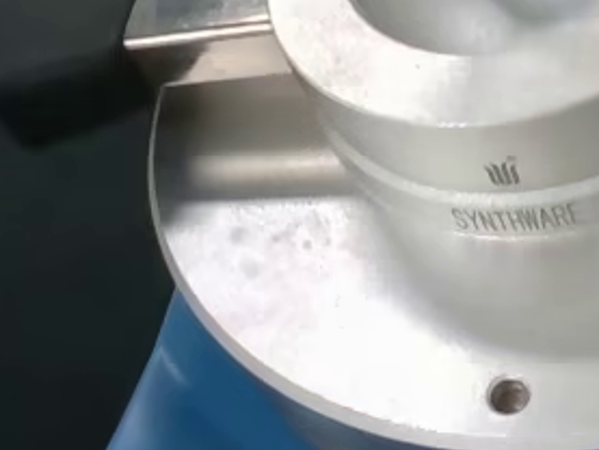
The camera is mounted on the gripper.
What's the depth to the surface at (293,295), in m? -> 0.205 m
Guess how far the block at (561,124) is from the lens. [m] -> 0.177 m
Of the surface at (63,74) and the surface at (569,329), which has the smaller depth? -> the surface at (569,329)
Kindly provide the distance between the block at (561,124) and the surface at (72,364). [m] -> 0.185 m
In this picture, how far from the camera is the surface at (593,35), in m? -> 0.178 m
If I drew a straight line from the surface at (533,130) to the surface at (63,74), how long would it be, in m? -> 0.083 m
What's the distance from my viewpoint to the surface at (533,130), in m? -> 0.179 m
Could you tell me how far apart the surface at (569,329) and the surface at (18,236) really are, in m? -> 0.212 m
